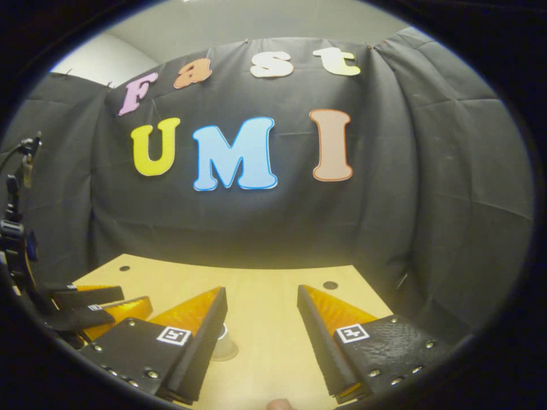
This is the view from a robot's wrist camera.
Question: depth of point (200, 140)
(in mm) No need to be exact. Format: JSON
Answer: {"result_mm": 701}

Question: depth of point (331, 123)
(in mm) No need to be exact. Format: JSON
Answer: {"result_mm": 596}

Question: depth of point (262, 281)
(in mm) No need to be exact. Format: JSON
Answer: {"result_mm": 596}

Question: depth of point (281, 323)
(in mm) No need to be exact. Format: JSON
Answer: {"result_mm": 369}

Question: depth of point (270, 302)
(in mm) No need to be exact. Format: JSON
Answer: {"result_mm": 466}

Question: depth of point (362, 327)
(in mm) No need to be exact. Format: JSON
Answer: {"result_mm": 67}

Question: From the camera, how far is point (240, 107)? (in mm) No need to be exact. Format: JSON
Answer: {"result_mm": 662}

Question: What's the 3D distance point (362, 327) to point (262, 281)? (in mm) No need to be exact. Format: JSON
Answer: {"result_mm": 583}

